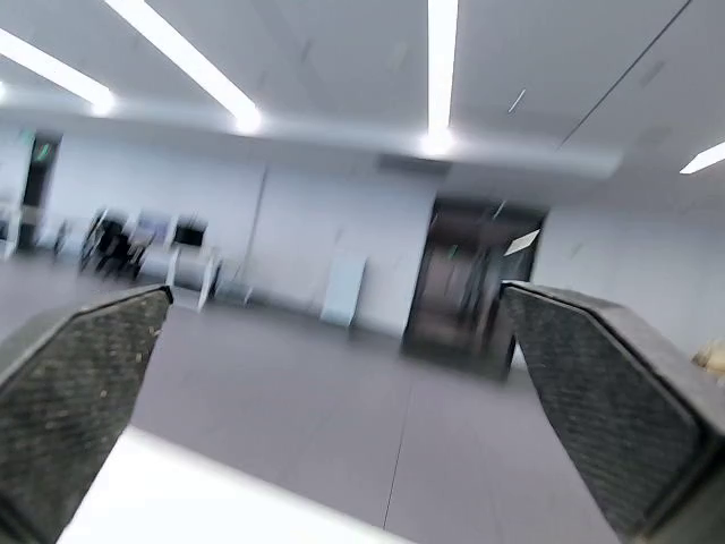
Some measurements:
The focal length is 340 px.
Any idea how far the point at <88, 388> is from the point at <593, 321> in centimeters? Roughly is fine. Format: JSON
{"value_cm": 10}

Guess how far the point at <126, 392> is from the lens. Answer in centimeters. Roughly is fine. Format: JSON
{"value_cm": 8}

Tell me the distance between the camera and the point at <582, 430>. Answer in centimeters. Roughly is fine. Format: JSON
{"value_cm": 7}

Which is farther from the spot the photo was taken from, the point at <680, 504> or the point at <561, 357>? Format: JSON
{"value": "point at <561, 357>"}

